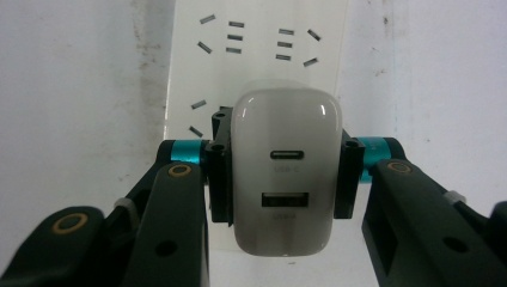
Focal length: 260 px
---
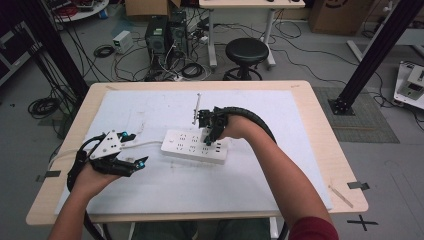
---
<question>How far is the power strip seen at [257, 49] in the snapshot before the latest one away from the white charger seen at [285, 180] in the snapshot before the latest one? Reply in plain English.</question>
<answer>The distance separating the power strip seen at [257, 49] in the snapshot before the latest one and the white charger seen at [285, 180] in the snapshot before the latest one is roughly 7.4 cm.</answer>
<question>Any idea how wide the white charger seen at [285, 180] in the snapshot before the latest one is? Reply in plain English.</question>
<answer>Measured across, the white charger seen at [285, 180] in the snapshot before the latest one comes to 3.5 cm.</answer>
